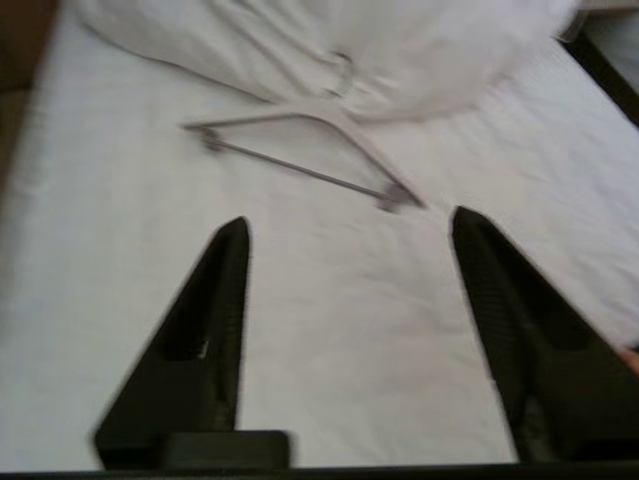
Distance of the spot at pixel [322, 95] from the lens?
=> Somewhere near 77.8 centimeters.
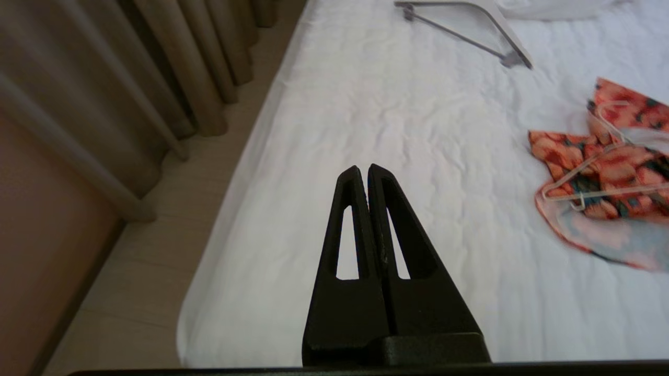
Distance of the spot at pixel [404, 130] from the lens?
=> Somewhere near 77.6 centimeters.
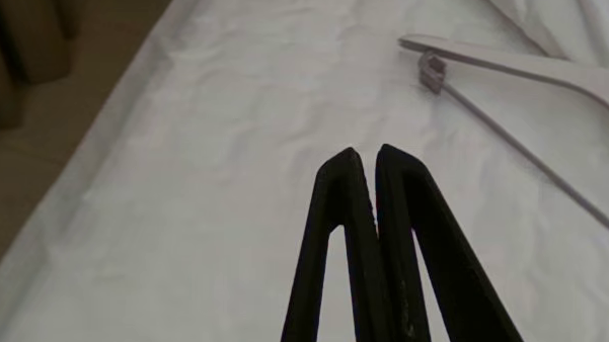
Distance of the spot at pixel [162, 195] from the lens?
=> Somewhere near 64.2 centimeters.
